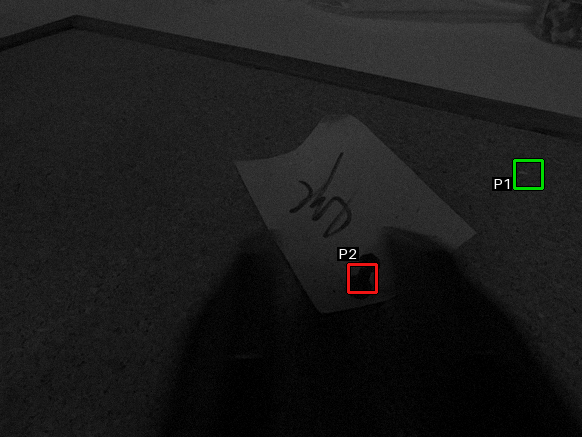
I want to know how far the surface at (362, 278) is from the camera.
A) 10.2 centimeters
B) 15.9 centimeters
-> A) 10.2 centimeters
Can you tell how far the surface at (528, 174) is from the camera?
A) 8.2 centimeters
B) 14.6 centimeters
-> B) 14.6 centimeters
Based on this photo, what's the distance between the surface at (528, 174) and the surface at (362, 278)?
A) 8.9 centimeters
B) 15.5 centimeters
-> A) 8.9 centimeters
